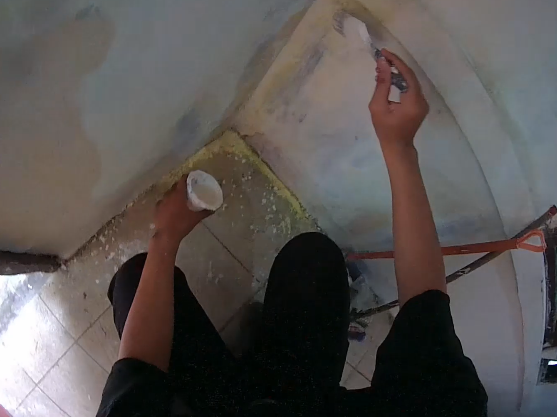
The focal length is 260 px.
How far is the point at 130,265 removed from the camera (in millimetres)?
462

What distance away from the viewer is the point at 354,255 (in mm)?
899

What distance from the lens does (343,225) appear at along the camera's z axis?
86.4cm

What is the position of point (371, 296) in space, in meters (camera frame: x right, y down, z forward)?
(0.370, 0.349, 0.929)

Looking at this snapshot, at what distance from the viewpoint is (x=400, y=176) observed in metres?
0.35

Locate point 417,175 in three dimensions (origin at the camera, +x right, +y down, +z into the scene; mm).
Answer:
(211, -49, 346)

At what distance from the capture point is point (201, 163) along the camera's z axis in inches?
33.95

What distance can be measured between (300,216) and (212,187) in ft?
1.57

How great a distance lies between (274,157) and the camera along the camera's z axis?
0.90 meters

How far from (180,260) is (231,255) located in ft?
0.56

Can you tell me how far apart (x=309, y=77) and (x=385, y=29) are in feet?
0.80

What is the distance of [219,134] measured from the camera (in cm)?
89.4

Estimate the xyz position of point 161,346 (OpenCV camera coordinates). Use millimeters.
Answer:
(-188, 226, 341)

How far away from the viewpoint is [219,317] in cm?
76.4

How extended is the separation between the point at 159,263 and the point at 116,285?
0.463 ft

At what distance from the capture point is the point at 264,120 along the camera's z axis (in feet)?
2.57

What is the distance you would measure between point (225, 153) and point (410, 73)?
0.74 meters
